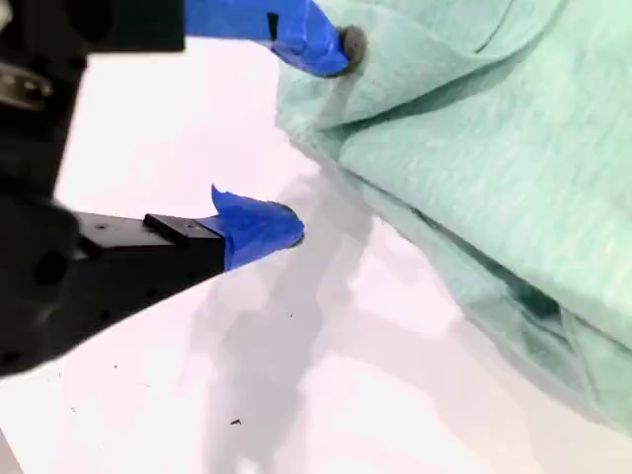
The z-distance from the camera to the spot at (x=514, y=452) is 11.6 cm.
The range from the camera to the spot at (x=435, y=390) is 13.0 cm.
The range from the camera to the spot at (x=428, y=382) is 13.1 cm.
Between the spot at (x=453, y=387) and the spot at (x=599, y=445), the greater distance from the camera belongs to the spot at (x=453, y=387).
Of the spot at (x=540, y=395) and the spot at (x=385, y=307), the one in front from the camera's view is the spot at (x=540, y=395).
